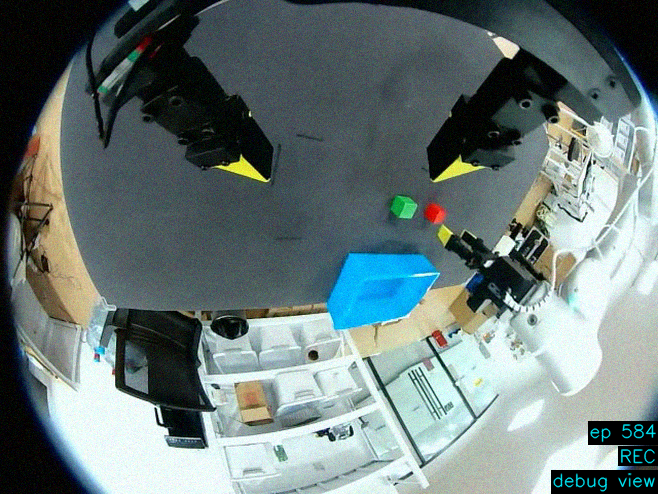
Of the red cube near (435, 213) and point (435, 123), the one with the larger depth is the red cube near (435, 213).
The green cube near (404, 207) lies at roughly 34.9 centimeters from the camera.
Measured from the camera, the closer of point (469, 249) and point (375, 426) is point (469, 249).
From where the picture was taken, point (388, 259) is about 44.2 centimeters away.
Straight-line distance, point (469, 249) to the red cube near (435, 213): 11.4 centimeters.
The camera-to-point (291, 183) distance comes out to 28.0 centimeters.
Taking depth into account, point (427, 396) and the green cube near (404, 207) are 397.0 centimeters apart.
